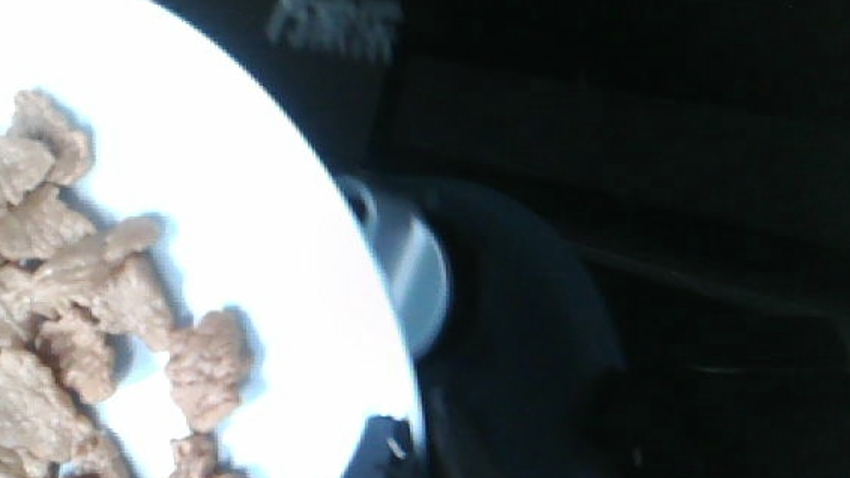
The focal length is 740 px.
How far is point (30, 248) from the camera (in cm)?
16.8
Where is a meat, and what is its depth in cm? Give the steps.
Pixel: (210, 360)
Opposite edges: (188, 330), (234, 409)
Span in the image = √((234 - 188)² + (409 - 330)²) = 91 px
Real span ≈ 1.9 cm
Depth = focal length · real span / span in the image = 740 · 1.9 / 91 = 15.5 cm
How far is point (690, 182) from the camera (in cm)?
17.3
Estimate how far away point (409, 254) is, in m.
0.179
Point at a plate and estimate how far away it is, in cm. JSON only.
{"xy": [197, 149], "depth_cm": 14.7}
